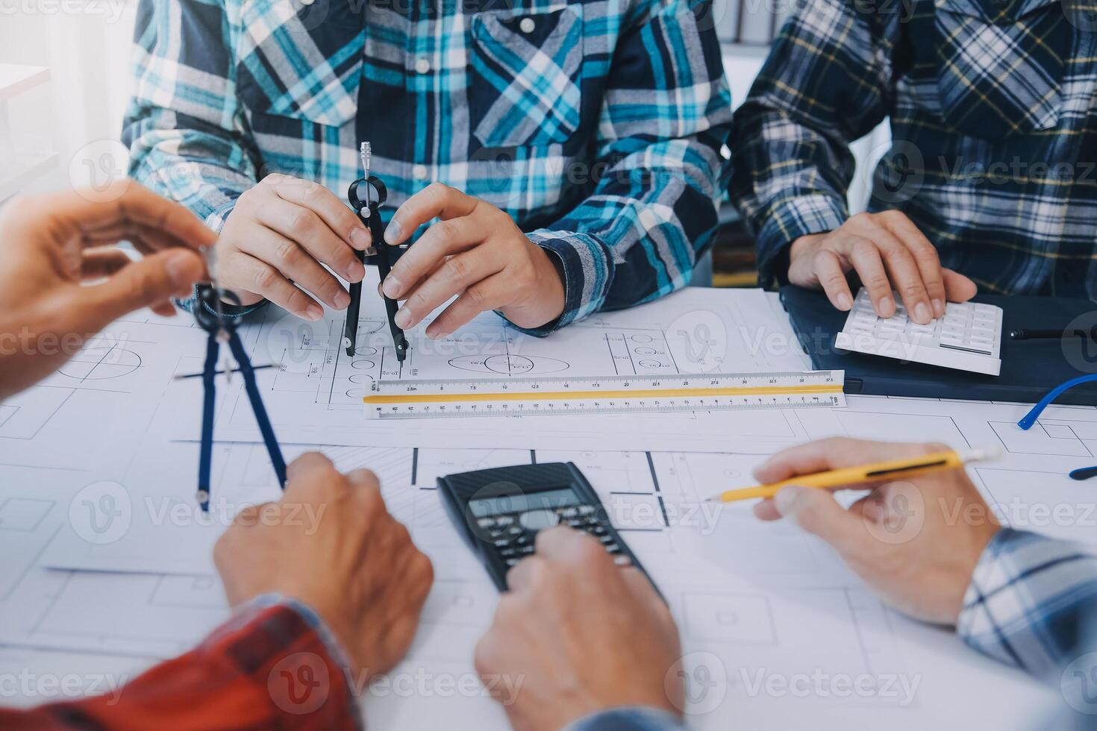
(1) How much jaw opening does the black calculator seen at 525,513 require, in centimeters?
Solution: 7.0 centimeters
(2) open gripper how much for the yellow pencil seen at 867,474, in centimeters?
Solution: 0.8 centimeters
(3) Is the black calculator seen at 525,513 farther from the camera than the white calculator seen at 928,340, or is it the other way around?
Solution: the white calculator
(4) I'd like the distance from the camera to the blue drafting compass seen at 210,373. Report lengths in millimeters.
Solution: 599 millimeters
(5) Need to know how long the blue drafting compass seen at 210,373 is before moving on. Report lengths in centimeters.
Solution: 14.1 centimeters
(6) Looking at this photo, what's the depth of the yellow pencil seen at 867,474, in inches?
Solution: 22.2 inches
